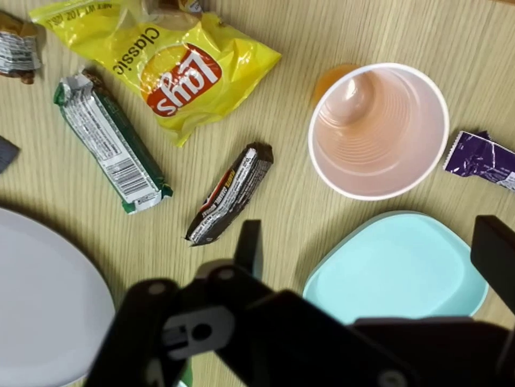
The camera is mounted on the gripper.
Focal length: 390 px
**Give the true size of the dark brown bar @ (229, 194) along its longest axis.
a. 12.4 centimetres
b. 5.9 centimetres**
a

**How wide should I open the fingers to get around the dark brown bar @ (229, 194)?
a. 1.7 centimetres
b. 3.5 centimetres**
b

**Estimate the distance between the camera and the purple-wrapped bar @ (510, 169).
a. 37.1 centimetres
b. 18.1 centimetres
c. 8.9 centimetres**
a

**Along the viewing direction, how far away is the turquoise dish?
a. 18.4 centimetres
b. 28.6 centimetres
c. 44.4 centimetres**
c

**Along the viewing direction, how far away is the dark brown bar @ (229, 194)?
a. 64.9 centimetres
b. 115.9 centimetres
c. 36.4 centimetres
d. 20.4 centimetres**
c

